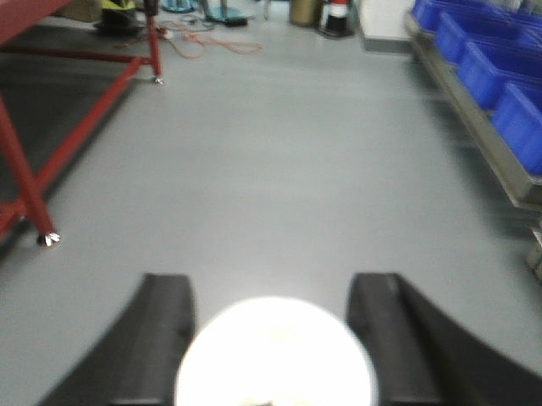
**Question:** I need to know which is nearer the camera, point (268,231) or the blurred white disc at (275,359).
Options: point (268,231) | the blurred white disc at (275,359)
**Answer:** the blurred white disc at (275,359)

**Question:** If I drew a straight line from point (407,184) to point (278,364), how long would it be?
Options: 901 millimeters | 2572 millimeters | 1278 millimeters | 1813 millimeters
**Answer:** 1813 millimeters

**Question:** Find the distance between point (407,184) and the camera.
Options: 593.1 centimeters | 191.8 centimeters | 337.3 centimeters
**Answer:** 191.8 centimeters

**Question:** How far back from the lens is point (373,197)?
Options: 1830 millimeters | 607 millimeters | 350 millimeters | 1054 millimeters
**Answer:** 1830 millimeters

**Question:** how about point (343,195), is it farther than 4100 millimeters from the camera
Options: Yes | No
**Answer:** No

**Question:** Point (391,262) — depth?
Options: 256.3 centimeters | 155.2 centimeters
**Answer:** 155.2 centimeters

